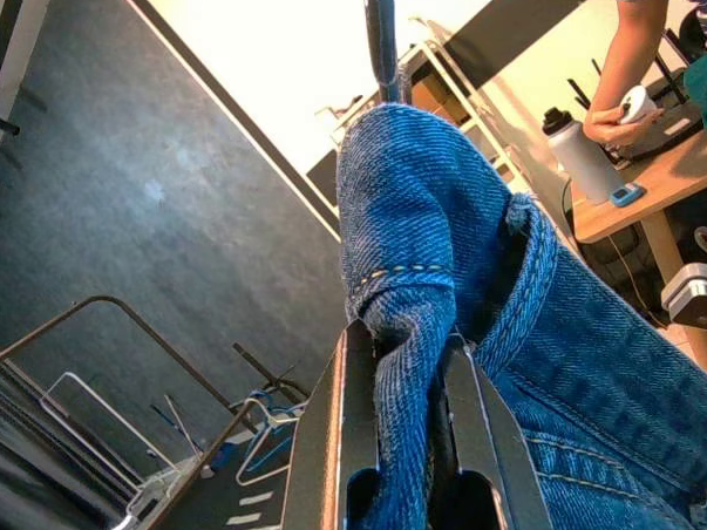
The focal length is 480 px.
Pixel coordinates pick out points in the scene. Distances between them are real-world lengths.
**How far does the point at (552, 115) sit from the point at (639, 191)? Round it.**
That's roughly 25cm.

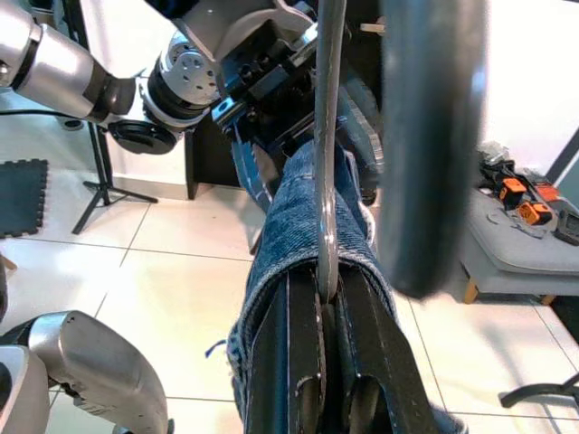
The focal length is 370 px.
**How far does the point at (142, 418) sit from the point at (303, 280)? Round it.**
That's roughly 60cm.

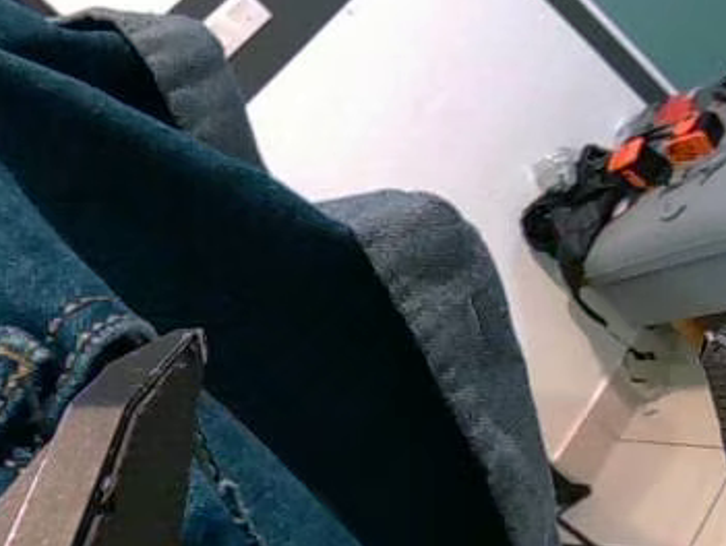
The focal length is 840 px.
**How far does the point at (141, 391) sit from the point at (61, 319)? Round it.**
That's roughly 5cm.

